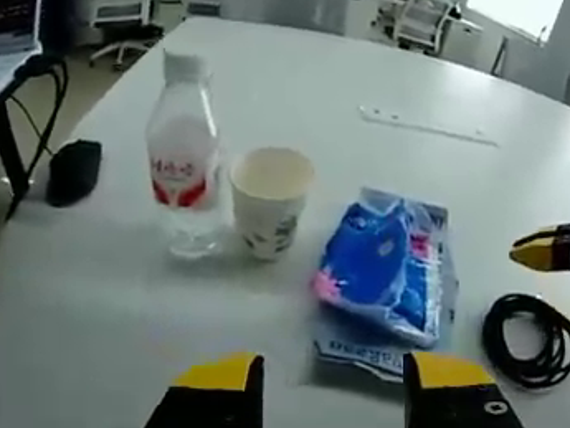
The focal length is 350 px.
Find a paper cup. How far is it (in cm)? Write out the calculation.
Location: (270, 177)
Edge pixels: (249, 248), (280, 147)
Span in pixels = √((280 − 249)² + (248 − 147)²) = 106 px
Physical span ≈ 9.1 cm
Distance = focal length × physical span / span in pixels = 350 × 9.1 / 106 = 30.0 cm
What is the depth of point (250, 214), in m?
0.26
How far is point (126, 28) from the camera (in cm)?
229.4
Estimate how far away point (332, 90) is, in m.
0.65
